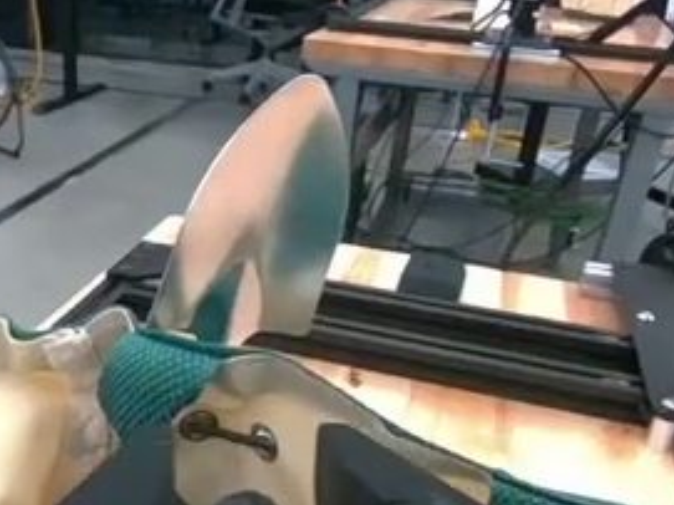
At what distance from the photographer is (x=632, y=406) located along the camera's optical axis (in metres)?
0.492

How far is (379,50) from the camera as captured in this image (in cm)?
174.3

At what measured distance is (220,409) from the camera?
0.598ft

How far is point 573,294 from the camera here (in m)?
0.632

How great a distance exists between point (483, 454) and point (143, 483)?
387mm

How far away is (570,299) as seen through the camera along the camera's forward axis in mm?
626

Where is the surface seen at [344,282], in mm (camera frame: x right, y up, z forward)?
(3, -21, 571)

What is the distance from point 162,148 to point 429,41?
2189 mm

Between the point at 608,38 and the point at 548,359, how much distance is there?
1.434 meters

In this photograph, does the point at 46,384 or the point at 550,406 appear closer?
the point at 46,384

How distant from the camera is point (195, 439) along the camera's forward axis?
0.181 metres

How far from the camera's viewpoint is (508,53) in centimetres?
169.3

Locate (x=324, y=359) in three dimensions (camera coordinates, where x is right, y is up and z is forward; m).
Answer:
(-0.009, -0.068, 0.516)

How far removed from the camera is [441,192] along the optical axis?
303.0cm

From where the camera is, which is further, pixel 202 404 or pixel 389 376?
pixel 389 376

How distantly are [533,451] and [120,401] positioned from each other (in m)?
0.321

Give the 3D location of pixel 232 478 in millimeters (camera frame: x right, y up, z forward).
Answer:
(-24, -52, 180)

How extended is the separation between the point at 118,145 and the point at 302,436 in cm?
394.7

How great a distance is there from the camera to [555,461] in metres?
0.446

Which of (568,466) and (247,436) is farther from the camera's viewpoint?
(568,466)

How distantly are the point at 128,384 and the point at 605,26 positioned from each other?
1793 millimetres
